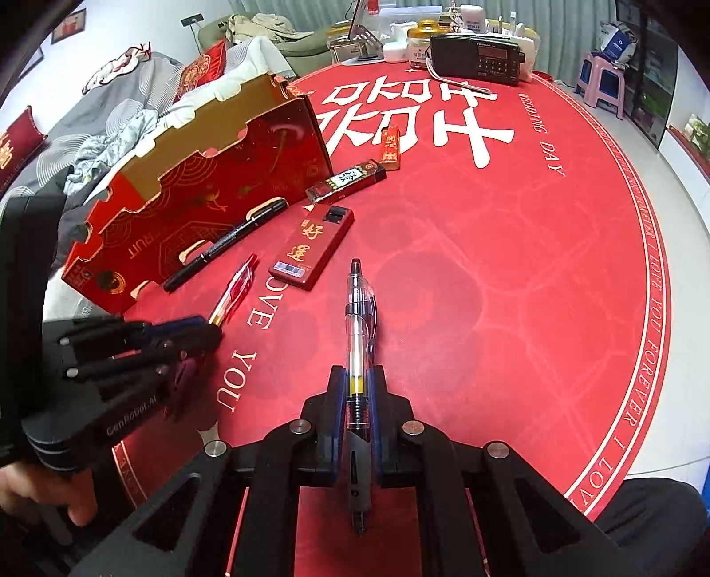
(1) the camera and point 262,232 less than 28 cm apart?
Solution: Yes
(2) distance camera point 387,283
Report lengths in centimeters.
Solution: Approx. 17.0 cm
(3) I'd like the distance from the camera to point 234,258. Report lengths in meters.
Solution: Approx. 0.212 m
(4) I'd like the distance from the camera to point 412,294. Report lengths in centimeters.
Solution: Approx. 16.2 cm
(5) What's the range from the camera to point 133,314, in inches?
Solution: Approx. 8.6 in
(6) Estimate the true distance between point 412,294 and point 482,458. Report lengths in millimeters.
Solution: Approx. 111 mm
